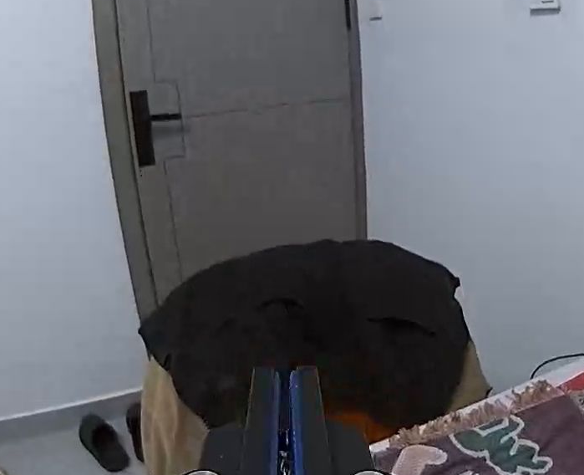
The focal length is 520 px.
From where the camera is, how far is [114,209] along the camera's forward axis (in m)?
1.576

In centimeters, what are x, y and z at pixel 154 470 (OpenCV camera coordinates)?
(-20.2, 34.5, 68.9)

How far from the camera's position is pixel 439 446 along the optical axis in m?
0.570

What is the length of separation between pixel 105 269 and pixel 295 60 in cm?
94.6

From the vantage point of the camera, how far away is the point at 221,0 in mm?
1510

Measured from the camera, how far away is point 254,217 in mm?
1786

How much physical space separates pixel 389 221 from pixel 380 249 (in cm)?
101.6

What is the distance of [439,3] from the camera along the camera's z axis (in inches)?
51.45

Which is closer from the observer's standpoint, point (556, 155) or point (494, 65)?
point (556, 155)

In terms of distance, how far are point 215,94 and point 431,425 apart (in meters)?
1.271

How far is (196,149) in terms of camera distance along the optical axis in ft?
5.348

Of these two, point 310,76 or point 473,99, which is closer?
point 473,99

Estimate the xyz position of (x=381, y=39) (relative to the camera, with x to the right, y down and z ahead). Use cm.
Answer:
(30.0, -66.0, 161.6)

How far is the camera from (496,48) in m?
1.163

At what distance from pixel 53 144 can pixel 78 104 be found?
14.2 cm

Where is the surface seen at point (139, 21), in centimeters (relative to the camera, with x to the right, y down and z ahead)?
(-46.0, -66.1, 142.6)

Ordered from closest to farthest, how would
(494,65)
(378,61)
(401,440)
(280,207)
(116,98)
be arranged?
(401,440)
(494,65)
(116,98)
(378,61)
(280,207)

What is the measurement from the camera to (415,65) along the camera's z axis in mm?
1483

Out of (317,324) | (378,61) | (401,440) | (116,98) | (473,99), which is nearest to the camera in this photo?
(401,440)

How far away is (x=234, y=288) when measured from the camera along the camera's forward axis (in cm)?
73.9

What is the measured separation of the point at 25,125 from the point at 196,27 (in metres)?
0.612

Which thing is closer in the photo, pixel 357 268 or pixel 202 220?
pixel 357 268

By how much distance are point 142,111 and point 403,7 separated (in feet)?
2.861
